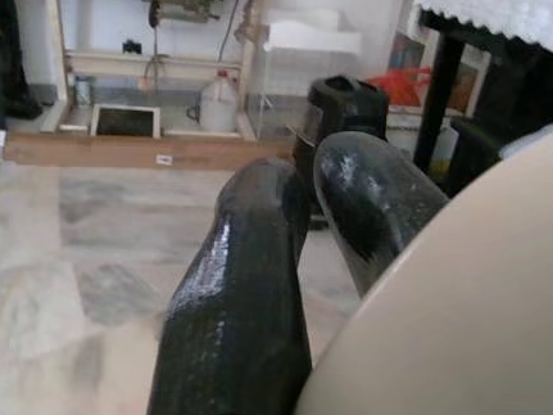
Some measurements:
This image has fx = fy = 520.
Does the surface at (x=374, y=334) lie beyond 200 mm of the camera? no
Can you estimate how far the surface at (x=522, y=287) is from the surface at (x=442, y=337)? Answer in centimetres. 1.2 cm
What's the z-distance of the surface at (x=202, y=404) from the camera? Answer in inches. 3.3 in
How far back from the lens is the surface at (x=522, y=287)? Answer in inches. 2.6 in
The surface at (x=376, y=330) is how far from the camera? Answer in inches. 2.9 in
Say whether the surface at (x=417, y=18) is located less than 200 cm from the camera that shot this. yes
